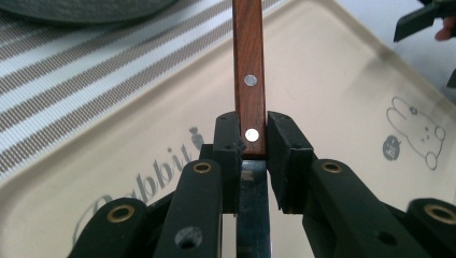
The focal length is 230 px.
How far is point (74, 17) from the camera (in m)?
0.159
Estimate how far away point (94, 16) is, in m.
0.165
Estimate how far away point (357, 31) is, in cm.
28.3
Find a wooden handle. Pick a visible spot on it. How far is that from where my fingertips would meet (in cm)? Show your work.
Where the fingertips would meet: pixel (248, 133), depth ≈ 11.2 cm
Wooden handle: pixel (247, 11), depth ≈ 11.2 cm
Forward = object depth - fingertip depth = 11.2 - 11.2 = 0.0 cm
Right of the fingertips ≈ 0.0 cm
Down from the fingertips ≈ -5.9 cm
Total distance = √(forward² + right² + down²) = √(0.0² + 0.0² + (-5.9)²) = 5.9 cm
